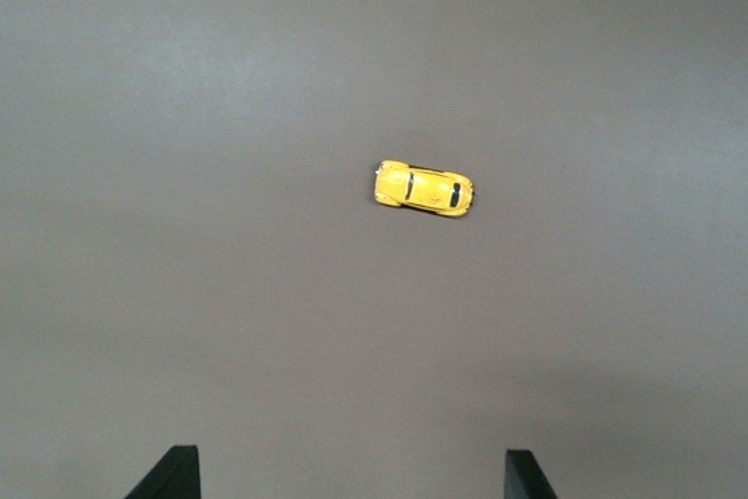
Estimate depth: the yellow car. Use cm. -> 55.4
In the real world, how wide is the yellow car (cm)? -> 4.4
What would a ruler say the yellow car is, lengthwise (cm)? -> 10.6
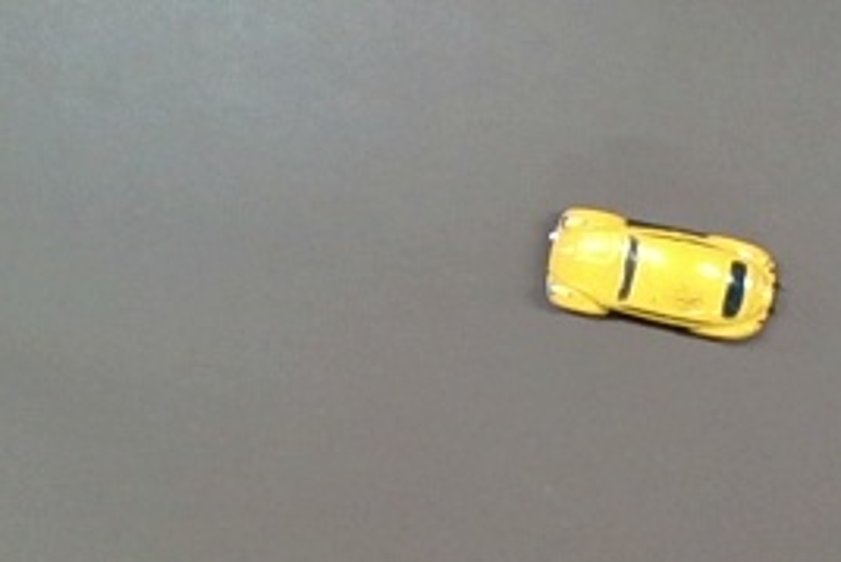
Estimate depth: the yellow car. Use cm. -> 55.9
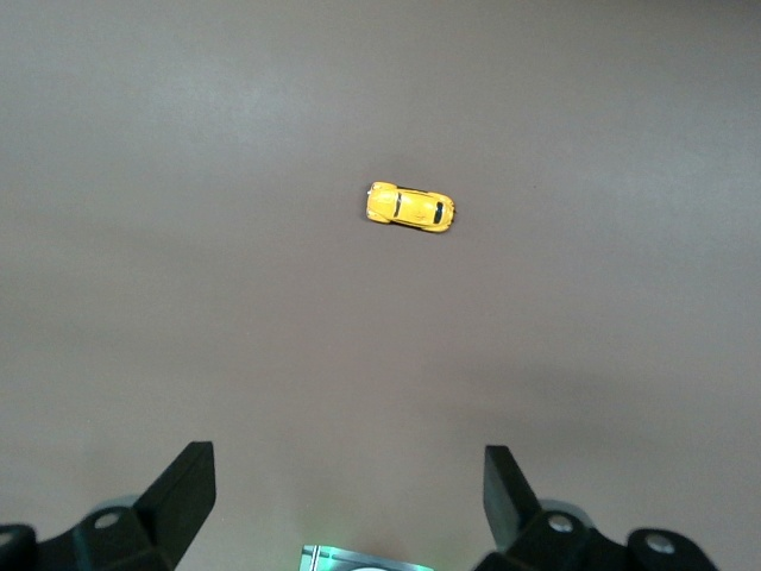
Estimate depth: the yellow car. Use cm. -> 54.8
